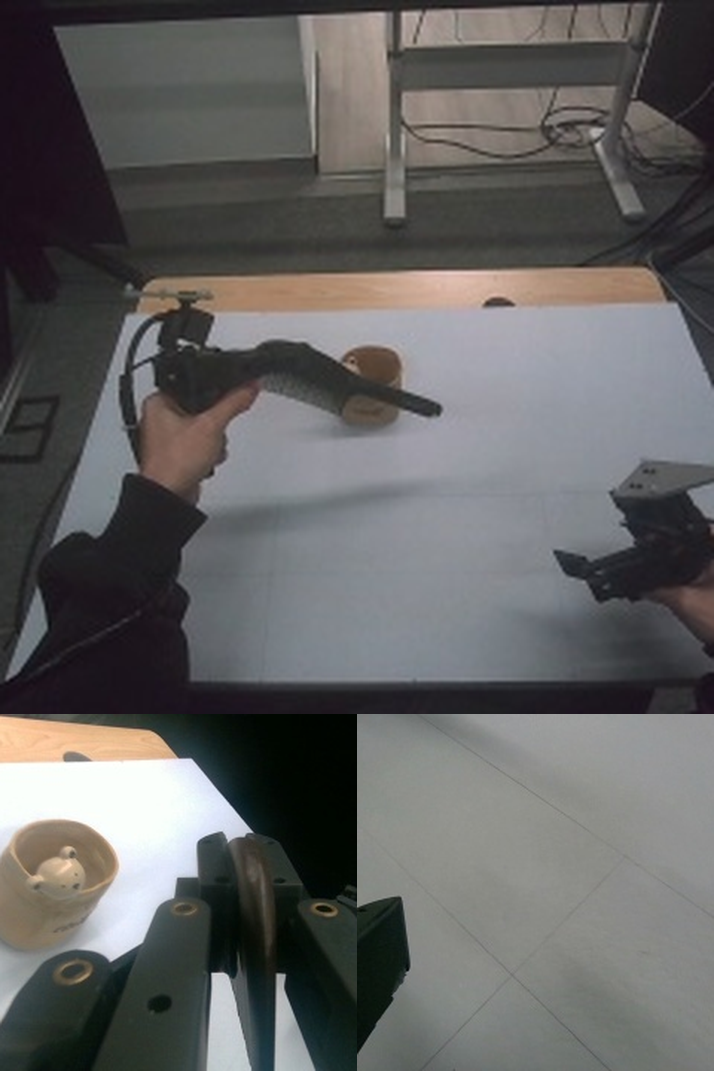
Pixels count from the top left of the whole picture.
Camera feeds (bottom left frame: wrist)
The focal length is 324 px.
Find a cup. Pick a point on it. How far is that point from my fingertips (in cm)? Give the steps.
Where the fingertips would meet: at (228, 878), depth ≈ 10.8 cm
Cup: at (39, 905), depth ≈ 21.4 cm
Forward = object depth − fingertip depth = 21.4 − 10.8 = 10.6 cm
Right of the fingertips ≈ -12.1 cm
Down from the fingertips ≈ 1.3 cm
Straight-line distance = √(forward² + right² + down²) = √(10.6² + (-12.1)² + 1.3²) = 16.1 cm
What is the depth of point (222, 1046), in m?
0.318
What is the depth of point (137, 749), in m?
0.574
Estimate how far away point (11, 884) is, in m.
0.213
